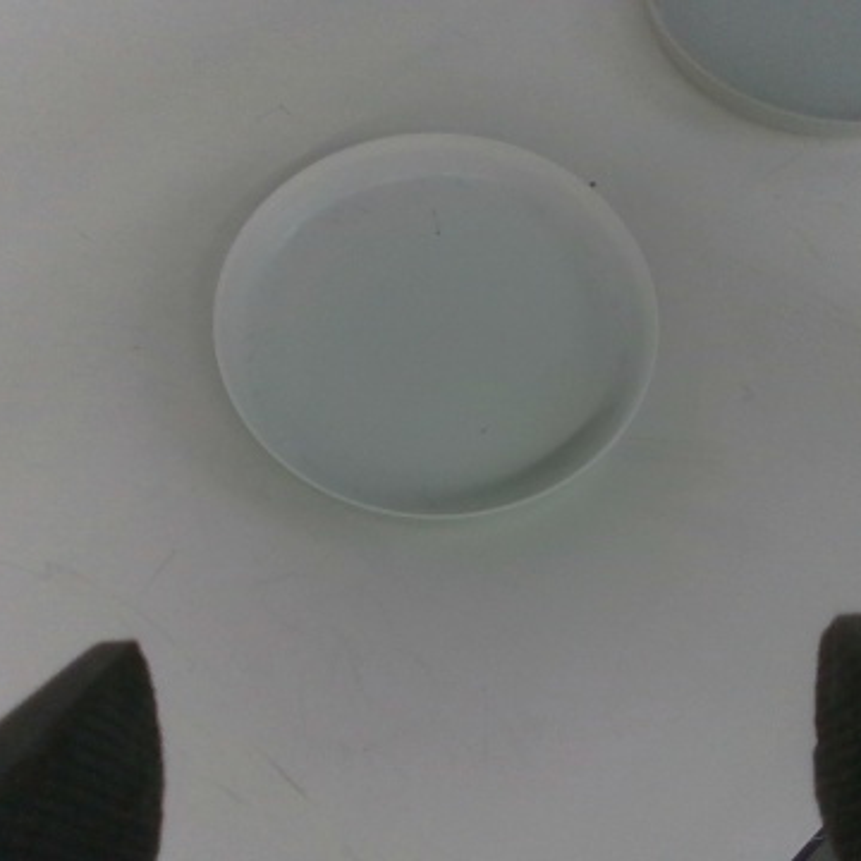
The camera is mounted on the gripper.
Question: Should the hand be moved left or right to match up with the pale bowl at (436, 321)?
Answer: Hmm, left.

Question: What forward distance along the gripper's axis separates the fingertips from the pale bowl? Roughly is fine.
Answer: 0.36 m more.

